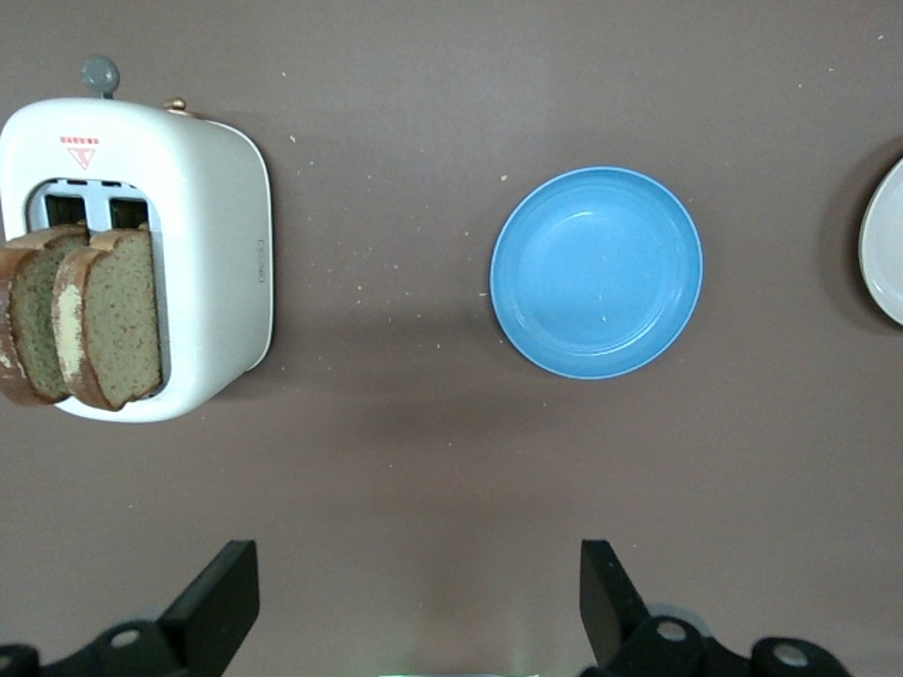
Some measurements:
**Question:** Moving sideways, through which edge could the white toaster leave the frame only after the longer trip: left or right?
**Answer:** right

**Question:** Which side of the image, right or left, is farther from the white toaster?
**Answer:** right

